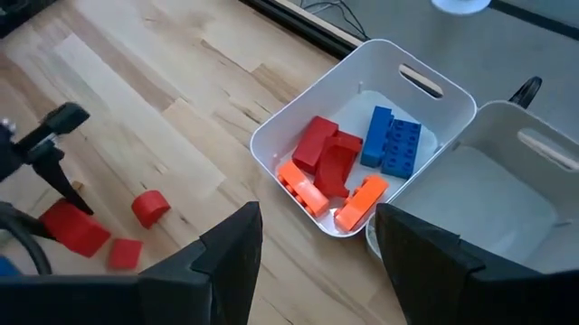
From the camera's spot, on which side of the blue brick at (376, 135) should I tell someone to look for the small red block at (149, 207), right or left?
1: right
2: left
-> 2: left
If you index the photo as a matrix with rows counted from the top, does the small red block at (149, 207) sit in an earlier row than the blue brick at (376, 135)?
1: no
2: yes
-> 1: no
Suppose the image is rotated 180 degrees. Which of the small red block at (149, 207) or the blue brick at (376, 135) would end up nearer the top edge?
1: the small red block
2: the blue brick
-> 1: the small red block
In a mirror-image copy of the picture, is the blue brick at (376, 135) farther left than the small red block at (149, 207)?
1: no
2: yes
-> 2: yes
